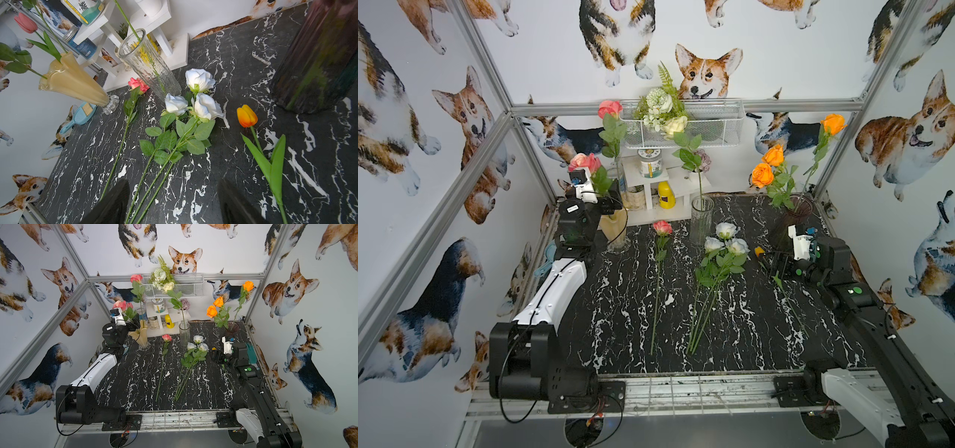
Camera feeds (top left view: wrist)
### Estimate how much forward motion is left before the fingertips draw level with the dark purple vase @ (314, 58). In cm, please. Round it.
11

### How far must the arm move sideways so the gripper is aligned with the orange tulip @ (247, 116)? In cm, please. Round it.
right by 15

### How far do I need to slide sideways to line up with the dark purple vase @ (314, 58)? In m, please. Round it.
right by 0.18

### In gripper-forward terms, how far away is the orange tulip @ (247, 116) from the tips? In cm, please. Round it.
16

